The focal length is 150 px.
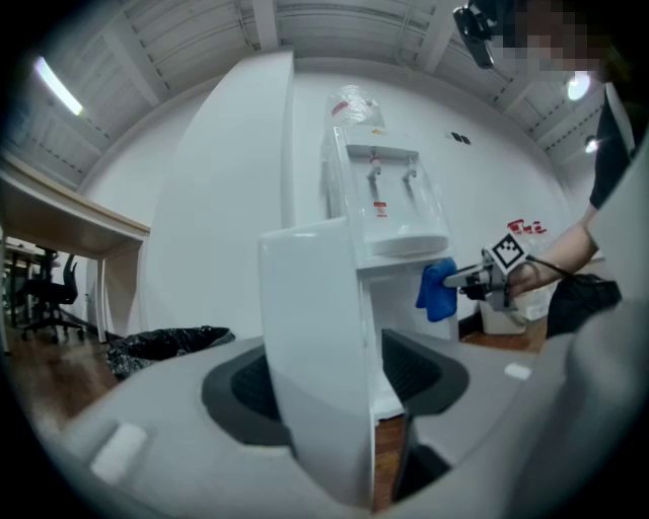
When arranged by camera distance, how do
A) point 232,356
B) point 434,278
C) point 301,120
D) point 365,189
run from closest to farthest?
point 232,356
point 434,278
point 365,189
point 301,120

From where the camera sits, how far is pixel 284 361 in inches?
2.82

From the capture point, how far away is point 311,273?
3.12 inches

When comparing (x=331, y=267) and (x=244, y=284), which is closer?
(x=331, y=267)

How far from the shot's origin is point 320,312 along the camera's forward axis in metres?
0.076

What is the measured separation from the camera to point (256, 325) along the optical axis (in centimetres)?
32.3

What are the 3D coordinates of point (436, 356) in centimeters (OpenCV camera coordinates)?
(5.4, 5.0, 6.1)

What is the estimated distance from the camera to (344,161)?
0.363 metres

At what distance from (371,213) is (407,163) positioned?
238mm

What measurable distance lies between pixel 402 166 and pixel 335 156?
20.9 cm

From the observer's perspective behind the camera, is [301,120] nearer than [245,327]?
No

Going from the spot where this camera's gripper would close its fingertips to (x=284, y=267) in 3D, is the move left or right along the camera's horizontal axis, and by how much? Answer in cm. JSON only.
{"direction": "left", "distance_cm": 3.2}

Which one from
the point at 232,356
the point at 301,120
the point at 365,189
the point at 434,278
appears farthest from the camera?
the point at 301,120

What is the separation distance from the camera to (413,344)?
80mm

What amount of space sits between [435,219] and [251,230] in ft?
1.619

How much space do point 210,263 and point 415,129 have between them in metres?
1.369

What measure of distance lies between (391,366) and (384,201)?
1.252 feet

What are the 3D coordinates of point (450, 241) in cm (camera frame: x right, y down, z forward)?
(32.3, -4.3, 34.7)

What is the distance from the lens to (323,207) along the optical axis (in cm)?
62.7

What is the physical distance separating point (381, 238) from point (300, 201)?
445 millimetres

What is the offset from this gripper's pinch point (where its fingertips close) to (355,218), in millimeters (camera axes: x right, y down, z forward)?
(48, -141, 221)

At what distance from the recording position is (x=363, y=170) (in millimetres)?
392

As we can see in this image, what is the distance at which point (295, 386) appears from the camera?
0.069 meters

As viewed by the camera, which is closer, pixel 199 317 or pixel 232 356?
pixel 232 356

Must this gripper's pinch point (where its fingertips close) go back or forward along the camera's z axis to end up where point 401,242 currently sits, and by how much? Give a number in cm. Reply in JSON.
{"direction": "forward", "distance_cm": 19.8}

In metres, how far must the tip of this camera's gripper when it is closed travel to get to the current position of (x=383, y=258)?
0.238

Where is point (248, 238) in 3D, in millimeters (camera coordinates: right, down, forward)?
(-204, -48, 358)
